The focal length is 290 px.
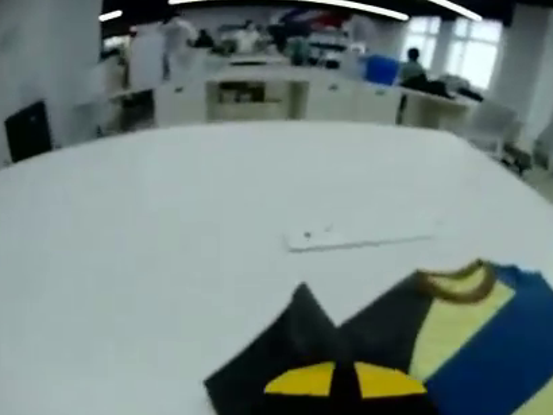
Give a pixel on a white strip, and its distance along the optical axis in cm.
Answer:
(358, 236), 39.2 cm

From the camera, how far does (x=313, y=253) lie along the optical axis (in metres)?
0.362

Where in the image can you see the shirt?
(506, 359)

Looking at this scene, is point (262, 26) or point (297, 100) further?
point (262, 26)

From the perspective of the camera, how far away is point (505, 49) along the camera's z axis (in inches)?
113.82

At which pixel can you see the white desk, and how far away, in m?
(101,278), 0.322 m

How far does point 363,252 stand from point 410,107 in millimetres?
3343

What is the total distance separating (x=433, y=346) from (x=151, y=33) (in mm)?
2380

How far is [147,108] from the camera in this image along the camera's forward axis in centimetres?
311.2

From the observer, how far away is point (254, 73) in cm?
217.1

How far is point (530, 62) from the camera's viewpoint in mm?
2426

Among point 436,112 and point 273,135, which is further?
point 436,112

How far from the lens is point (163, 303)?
0.961ft

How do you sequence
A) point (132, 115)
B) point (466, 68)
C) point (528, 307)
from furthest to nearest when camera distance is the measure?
point (466, 68) → point (132, 115) → point (528, 307)

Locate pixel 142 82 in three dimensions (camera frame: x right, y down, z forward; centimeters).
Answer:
(-105.9, -95.1, 187.0)

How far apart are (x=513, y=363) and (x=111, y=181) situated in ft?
2.458

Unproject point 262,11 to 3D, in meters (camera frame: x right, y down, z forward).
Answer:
(-0.566, -4.256, 5.200)

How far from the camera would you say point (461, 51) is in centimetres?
414.2

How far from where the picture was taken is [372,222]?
0.422m

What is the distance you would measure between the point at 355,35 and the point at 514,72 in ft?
11.549
